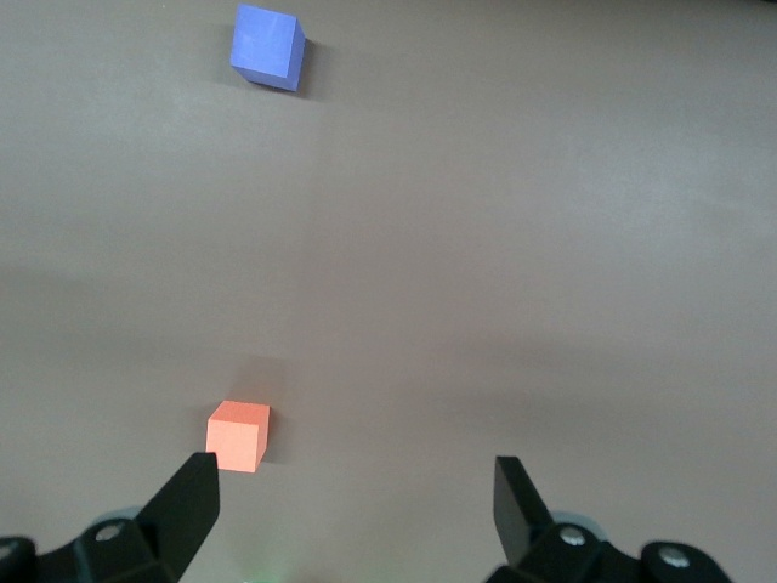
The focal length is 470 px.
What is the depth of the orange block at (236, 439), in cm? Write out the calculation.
True span ≈ 8.2 cm
Opposite edges: (234, 470), (240, 403)
Span in pixels = √((240 - 234)² + (470 - 403)²) = 67 px
Distance = focal length × true span / span in pixels = 470 × 8.2 / 67 = 57.5 cm
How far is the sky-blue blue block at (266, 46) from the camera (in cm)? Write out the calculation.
True span ≈ 7.3 cm
Opposite edges: (233, 41), (302, 53)
Span in pixels = √((302 - 233)² + (53 - 41)²) = 70 px
Distance = focal length × true span / span in pixels = 470 × 7.3 / 70 = 49.0 cm
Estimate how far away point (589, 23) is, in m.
0.54
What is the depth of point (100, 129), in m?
0.54
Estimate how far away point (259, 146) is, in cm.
55.2
